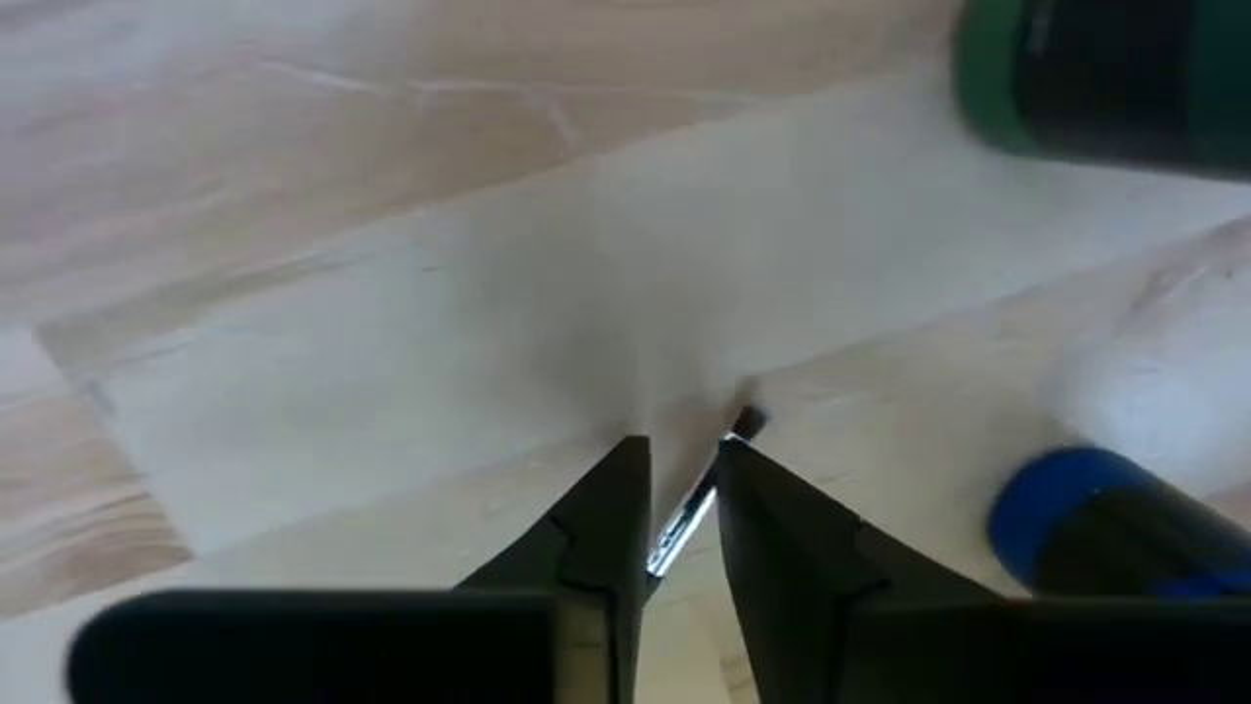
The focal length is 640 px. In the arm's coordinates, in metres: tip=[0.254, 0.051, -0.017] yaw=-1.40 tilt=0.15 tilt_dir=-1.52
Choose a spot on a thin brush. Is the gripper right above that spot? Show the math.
Thin brush: pixel (683, 527)
Spot straight below the gripper: (684, 456)
Offset right in the picture ≈ 0.000 m
Offset up in the picture ≈ -0.015 m
Picture right, in the arm's axes = (cos(yaw), sin(yaw)) = (cos(-1.40), sin(-1.40)) = (0.170, -0.985)
Picture up, in the arm's axes = (-sin(yaw), cos(yaw)) = (0.985, 0.170)
Move = offset right · picture right + offset up · picture up = 0.000 · (0.170, -0.985) + (-0.015) · (0.985, 0.170) = (-0.015, -0.003) m
New position = tip + move = (0.254, 0.051) + (-0.015, -0.003) = (0.239, 0.048) m
Length of the move = √((-0.015)² + (-0.003)²) = 0.015 m
Lined up (within 0.02 m)? 0.015 < 0.02, so yes
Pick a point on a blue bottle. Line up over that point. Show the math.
Blue bottle: pixel (1095, 527)
Spot straight below the gripper: (684, 456)
Offset right in the picture ≈ 0.074 m
Offset up in the picture ≈ -0.014 m
Picture right, in the arm's axes = (cos(yaw), sin(yaw)) = (cos(-1.40), sin(-1.40)) = (0.170, -0.985)
Picture up, in the arm's axes = (-sin(yaw), cos(yaw)) = (0.985, 0.170)
Move = offset right · picture right + offset up · picture up = 0.074 · (0.170, -0.985) + (-0.014) · (0.985, 0.170) = (-0.001, -0.075) m
New position = tip + move = (0.254, 0.051) + (-0.001, -0.075) = (0.253, -0.024) m
Length of the move = √((-0.001)² + (-0.075)²) = 0.075 m
Already lined up (within 0.02 m)? 0.075 ≥ 0.02, so no
